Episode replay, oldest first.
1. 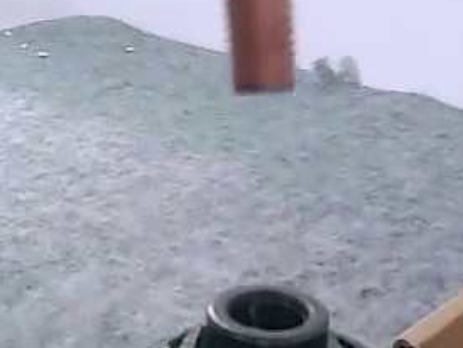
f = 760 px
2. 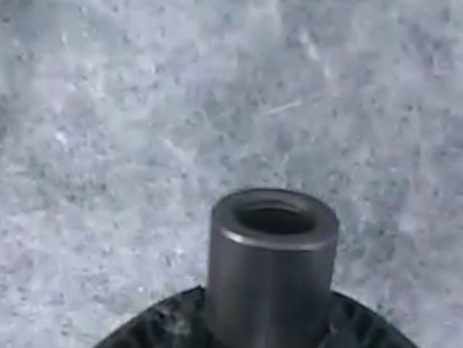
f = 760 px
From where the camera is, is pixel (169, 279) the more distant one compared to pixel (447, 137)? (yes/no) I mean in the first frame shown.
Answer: No
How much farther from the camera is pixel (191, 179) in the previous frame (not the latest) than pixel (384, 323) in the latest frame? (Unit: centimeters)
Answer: 26.6
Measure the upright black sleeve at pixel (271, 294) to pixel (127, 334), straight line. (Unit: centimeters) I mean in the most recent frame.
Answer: 2.3
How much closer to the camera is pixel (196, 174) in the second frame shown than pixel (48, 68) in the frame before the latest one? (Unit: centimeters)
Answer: 41.6
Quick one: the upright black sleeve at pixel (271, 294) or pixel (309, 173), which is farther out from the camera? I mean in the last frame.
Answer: pixel (309, 173)
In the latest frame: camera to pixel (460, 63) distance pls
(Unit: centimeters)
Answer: 12.9
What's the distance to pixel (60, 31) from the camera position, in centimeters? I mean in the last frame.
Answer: 14.0
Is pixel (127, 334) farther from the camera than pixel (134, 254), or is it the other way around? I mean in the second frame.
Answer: pixel (134, 254)
